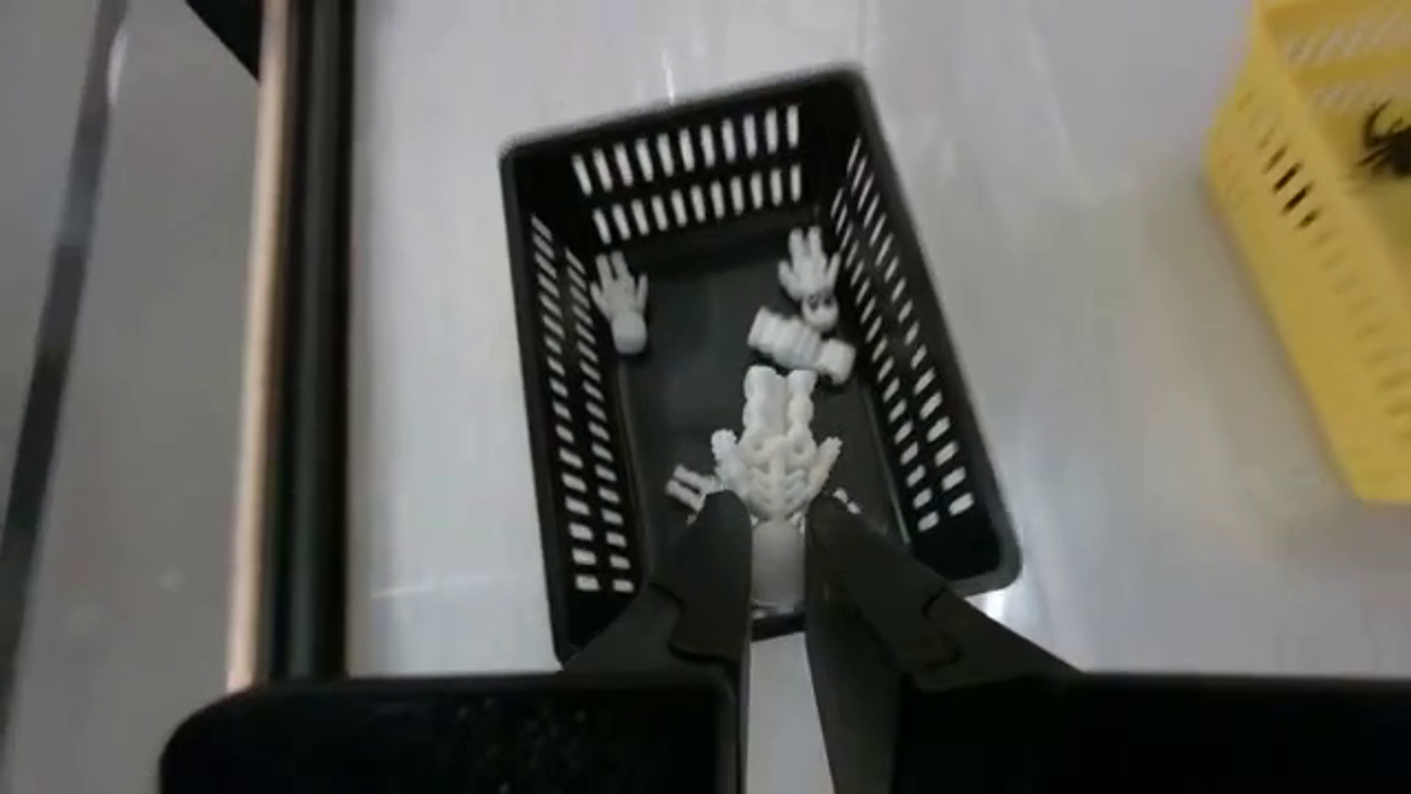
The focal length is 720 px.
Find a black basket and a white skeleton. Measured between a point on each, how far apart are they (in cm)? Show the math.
Black basket: at (677, 186), depth ≈ 23.9 cm
White skeleton: at (620, 294), depth ≈ 24.5 cm
Offset across the image ≈ 4.1 cm
Depth offset = 24.5 − 23.9 = 0.6 cm
Distance = √(offset across the image² + depth offset²) = √(4.1² + 0.6²) = 4.1 cm
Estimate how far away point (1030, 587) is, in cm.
21.4
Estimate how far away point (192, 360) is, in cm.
130.3
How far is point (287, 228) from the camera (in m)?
0.272
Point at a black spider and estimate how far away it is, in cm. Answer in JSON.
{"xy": [1379, 146], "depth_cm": 23.8}
